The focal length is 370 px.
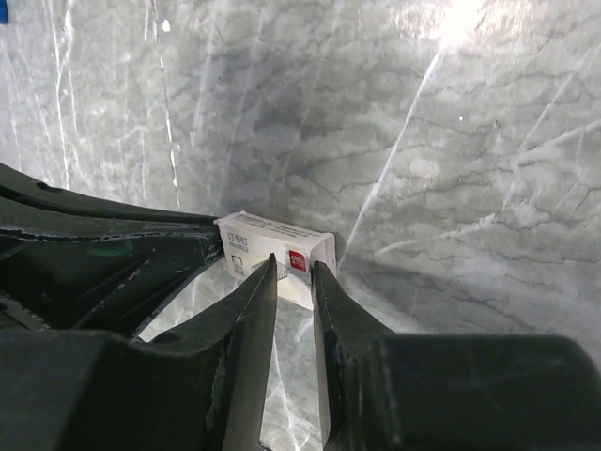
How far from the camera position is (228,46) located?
0.535 feet

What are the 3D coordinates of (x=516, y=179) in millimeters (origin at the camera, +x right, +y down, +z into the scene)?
(60, -13, 106)

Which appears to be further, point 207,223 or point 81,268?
point 207,223

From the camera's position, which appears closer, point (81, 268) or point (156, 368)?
point (156, 368)

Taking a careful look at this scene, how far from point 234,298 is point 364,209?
0.064 meters

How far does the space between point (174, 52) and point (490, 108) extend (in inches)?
6.19

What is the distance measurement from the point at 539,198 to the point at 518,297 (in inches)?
1.27

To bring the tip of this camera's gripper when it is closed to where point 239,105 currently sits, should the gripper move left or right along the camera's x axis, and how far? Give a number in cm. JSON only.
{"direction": "left", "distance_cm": 2.6}

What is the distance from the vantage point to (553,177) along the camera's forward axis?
10.0 centimetres

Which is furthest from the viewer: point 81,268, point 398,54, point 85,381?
point 81,268

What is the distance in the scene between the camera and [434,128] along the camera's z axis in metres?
0.116

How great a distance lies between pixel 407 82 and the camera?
0.118 meters

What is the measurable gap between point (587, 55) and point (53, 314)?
19.0 centimetres

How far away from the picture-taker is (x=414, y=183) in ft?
0.414

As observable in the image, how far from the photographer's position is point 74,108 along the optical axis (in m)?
0.289

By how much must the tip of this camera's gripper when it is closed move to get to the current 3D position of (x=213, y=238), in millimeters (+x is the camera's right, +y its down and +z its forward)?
(-39, -12, 27)

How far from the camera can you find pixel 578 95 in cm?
9.1

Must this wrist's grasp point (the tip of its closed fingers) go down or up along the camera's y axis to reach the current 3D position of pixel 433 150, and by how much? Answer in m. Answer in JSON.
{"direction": "up", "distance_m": 0.042}

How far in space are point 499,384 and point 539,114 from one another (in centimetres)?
9.2

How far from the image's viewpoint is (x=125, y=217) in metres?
0.156

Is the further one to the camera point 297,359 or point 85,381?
point 297,359

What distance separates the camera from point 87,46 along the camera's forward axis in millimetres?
246

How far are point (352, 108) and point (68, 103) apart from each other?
270 millimetres

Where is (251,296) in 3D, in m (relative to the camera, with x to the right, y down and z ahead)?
(-0.016, 0.020, 0.103)

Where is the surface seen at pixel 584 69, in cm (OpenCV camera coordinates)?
(6.8, -3.8, 8.9)

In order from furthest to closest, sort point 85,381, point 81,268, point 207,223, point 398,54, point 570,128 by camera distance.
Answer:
point 207,223 > point 81,268 > point 398,54 > point 570,128 > point 85,381

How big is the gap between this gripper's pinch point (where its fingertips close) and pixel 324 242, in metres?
0.016
